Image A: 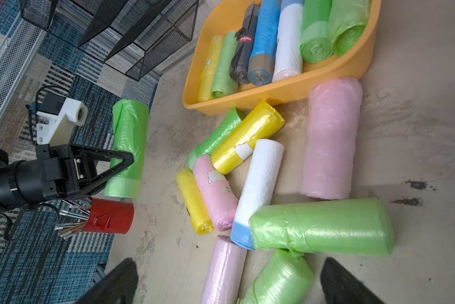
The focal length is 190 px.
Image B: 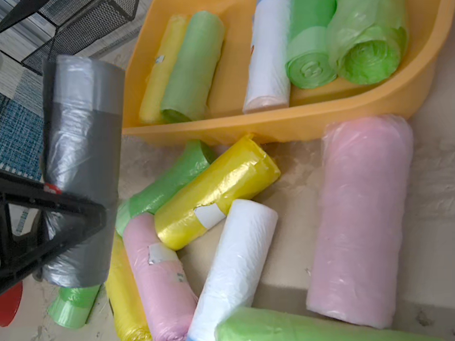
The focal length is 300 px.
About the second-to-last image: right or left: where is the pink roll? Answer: right
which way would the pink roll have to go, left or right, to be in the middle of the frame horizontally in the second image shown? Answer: left
